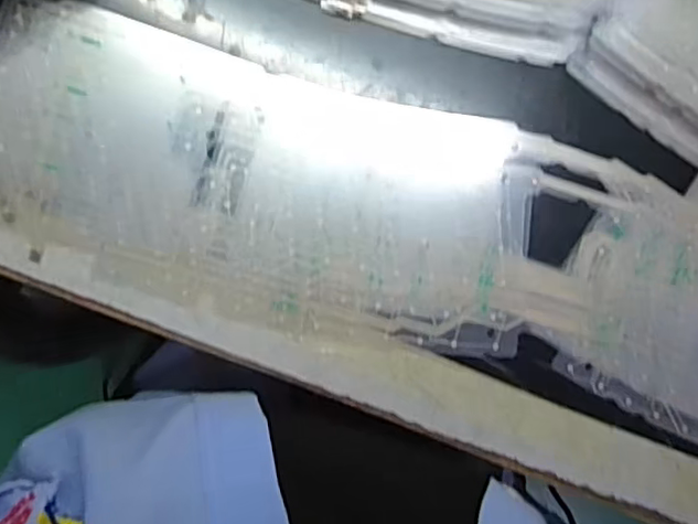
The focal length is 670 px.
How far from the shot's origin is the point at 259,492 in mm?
268

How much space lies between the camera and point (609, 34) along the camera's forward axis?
1.068 feet

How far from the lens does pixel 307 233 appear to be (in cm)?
34.3

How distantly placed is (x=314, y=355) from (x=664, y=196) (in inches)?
8.04

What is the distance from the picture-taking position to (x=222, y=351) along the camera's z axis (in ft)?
1.133

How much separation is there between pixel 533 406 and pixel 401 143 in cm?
15.6

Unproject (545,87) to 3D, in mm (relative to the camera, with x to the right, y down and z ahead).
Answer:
(104, -91, 348)

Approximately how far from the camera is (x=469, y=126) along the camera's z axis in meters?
0.343

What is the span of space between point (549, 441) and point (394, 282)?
0.121 meters

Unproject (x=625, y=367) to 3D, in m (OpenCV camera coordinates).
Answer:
(0.151, 0.058, 0.355)

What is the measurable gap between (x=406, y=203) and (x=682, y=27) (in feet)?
0.520

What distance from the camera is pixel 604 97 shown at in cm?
35.0

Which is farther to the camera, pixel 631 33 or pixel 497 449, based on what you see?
pixel 497 449

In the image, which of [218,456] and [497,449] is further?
[497,449]

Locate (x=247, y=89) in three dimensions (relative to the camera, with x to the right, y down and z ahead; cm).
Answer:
(-5.0, -8.5, 33.9)

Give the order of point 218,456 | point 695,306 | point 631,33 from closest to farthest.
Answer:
point 218,456
point 631,33
point 695,306

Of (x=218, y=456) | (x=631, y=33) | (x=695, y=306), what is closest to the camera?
(x=218, y=456)

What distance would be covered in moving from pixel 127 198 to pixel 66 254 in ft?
0.132

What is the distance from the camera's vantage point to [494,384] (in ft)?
1.160

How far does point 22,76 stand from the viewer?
0.334 m

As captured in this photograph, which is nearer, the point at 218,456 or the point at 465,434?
the point at 218,456

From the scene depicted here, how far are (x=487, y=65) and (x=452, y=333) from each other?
0.141m

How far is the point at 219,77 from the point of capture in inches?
13.33
